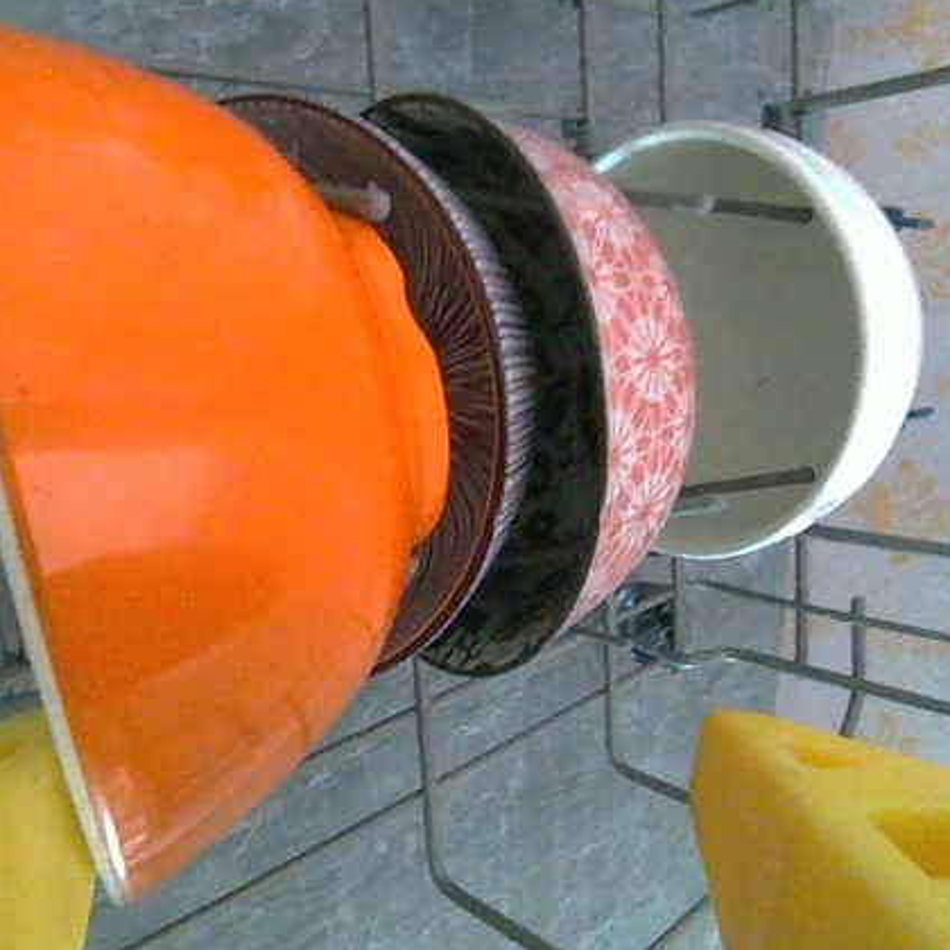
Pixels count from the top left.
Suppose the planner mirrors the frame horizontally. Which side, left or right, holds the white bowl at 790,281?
left
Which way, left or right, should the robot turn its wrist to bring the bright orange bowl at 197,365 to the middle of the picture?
left
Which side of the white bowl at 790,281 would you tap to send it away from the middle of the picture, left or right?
left
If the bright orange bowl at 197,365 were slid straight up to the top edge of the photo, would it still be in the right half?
no
